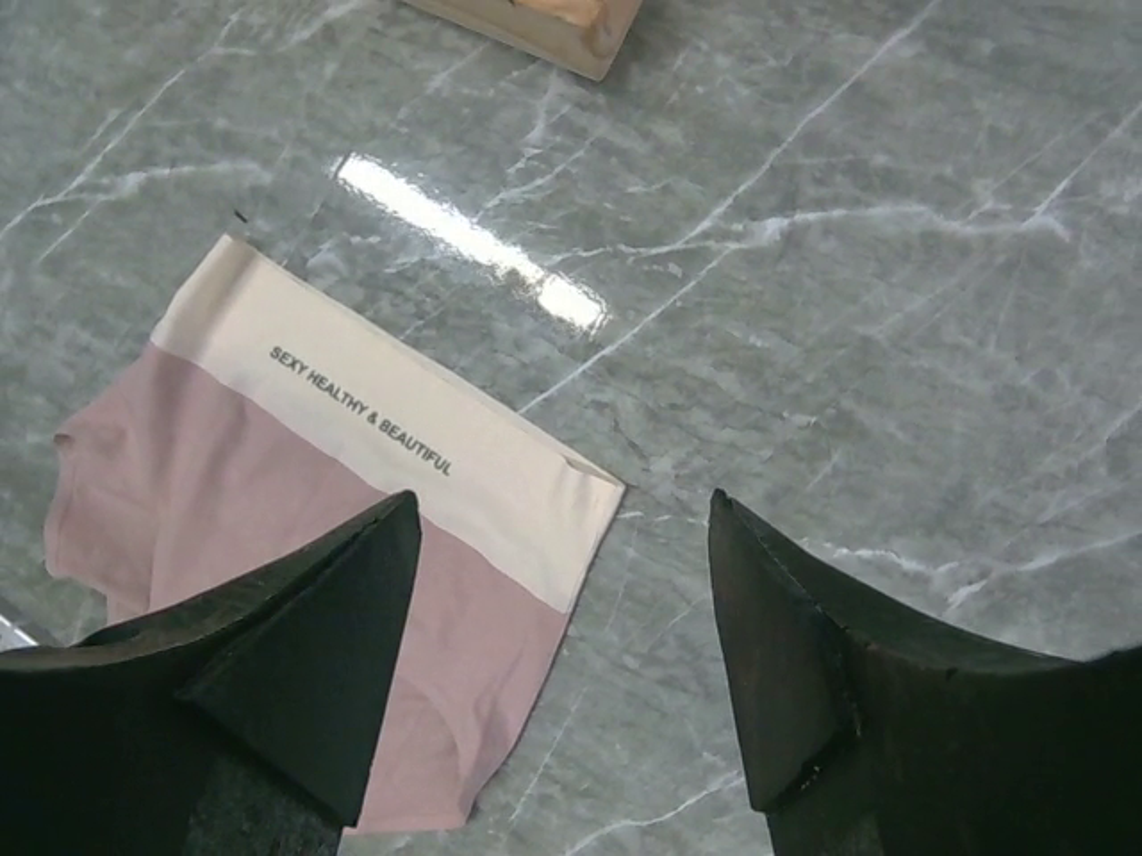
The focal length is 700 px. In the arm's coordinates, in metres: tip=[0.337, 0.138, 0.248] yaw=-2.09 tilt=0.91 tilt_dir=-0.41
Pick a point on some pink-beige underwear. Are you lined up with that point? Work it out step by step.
Pink-beige underwear: at (268, 414)
Where the gripper would land if lowered straight down: (637, 471)
Offset right in the picture ≈ -0.216 m
Offset up in the picture ≈ 0.032 m
Picture right, in the arm's axes = (cos(yaw), sin(yaw)) = (cos(-2.09), sin(-2.09)) = (-0.496, -0.868)
Picture up, in the arm's axes = (-sin(yaw), cos(yaw)) = (0.868, -0.496)
Move = offset right × picture right + offset up × picture up = -0.216 × (-0.496, -0.868) + 0.032 × (0.868, -0.496) = (0.135, 0.172) m
Goal = tip + move = (0.337, 0.138) + (0.135, 0.172) = (0.472, 0.310) m
Length of the move = √(0.135² + 0.172²) = 0.219 m
Lined up (within 0.02 m)? 0.219 ≥ 0.02, so no
